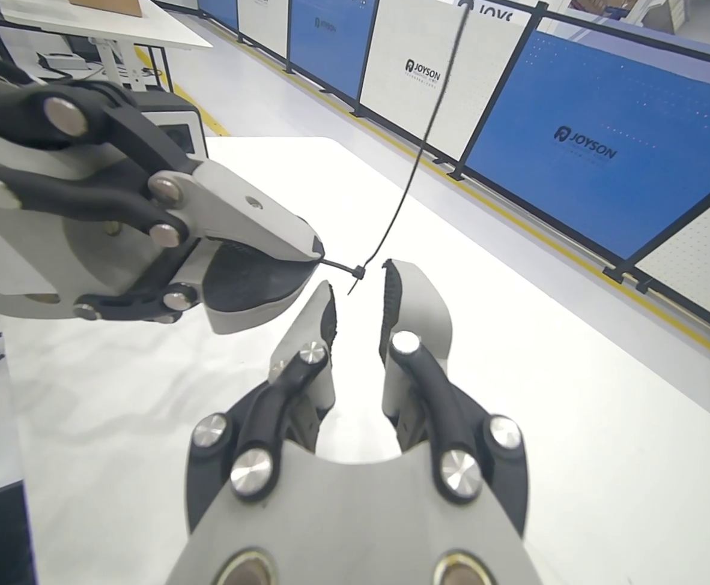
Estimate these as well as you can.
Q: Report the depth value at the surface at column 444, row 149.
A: Somewhere near 90.8 inches.
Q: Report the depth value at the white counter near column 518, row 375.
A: Somewhere near 11.8 inches.
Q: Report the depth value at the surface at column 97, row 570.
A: Somewhere near 6.9 inches.
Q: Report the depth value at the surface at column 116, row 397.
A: Somewhere near 9.2 inches.
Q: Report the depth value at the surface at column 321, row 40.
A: Somewhere near 108.0 inches.
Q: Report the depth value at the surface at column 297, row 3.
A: Somewhere near 108.4 inches.
